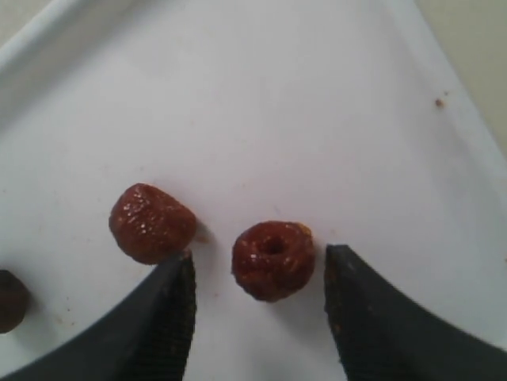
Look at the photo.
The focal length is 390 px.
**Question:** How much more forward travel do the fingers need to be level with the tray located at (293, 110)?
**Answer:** 2.9 cm

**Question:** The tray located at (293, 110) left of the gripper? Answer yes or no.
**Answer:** no

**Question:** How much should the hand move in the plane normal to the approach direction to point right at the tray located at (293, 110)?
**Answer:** 1.2 cm to the right, 4.5 cm up

